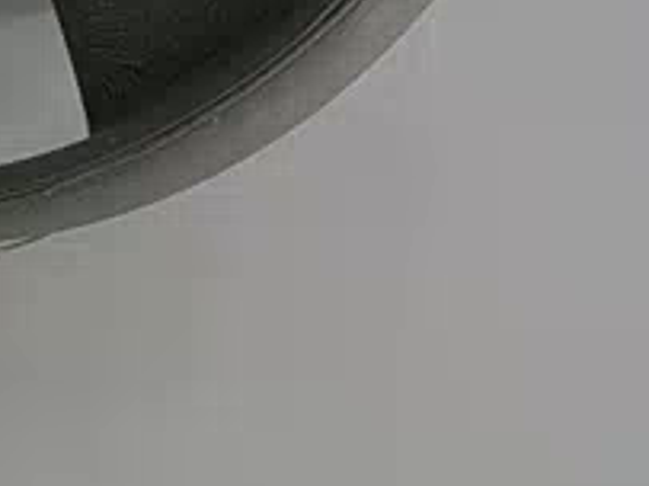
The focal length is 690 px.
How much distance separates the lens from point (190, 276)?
304 mm

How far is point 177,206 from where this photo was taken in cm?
30.5

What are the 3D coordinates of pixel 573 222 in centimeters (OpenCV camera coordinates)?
(10.8, -1.0, 31.4)

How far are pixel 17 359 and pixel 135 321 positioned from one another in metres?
0.056

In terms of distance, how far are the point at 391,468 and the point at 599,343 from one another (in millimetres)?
105

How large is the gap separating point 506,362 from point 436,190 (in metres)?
0.080

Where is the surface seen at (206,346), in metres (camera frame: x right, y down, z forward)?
(-0.053, 0.045, 0.303)

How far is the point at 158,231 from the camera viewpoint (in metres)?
0.304

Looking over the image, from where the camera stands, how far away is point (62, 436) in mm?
298

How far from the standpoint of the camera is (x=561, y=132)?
31.5cm

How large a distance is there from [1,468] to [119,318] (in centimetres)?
8.4

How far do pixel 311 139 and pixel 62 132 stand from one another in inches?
4.48

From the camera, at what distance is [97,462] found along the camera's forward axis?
0.298 metres

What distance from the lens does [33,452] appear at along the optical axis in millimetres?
297

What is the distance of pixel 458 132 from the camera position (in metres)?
0.312

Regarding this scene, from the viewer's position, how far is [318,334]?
12.03 inches

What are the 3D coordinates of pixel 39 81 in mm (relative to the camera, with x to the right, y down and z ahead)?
(-131, -74, 304)

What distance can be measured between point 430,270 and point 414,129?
6.3 centimetres
